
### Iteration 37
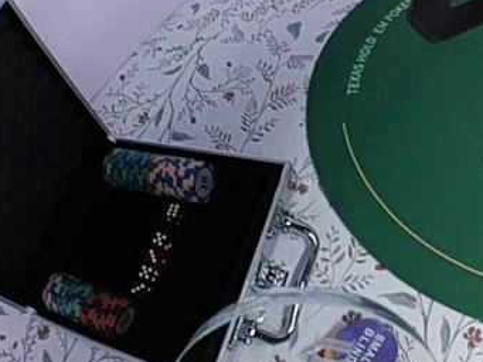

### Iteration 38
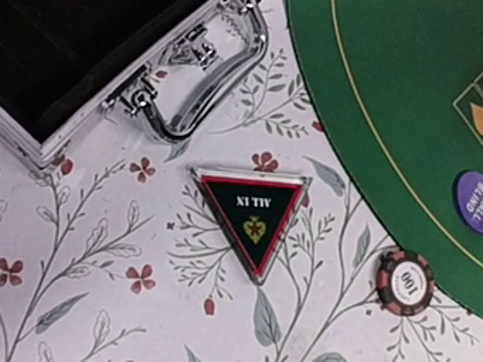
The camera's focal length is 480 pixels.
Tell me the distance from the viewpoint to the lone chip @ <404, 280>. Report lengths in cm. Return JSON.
{"answer_cm": 27.1}
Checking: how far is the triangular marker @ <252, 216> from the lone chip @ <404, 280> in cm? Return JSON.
{"answer_cm": 10.1}
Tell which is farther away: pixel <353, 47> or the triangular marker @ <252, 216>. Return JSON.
{"answer": "pixel <353, 47>"}
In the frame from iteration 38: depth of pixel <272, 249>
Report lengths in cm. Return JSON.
{"answer_cm": 24.9}
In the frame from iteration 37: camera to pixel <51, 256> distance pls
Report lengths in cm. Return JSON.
{"answer_cm": 44.4}
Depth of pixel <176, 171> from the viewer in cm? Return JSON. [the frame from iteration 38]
{"answer_cm": 24.7}
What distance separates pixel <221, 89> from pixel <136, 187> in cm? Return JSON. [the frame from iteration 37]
{"answer_cm": 15.3}
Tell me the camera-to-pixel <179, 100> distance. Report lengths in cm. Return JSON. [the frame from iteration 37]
{"answer_cm": 55.3}
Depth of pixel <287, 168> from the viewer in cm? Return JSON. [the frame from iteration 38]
{"answer_cm": 27.3}
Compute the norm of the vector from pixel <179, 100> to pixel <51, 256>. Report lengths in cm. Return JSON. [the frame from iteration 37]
{"answer_cm": 22.7}
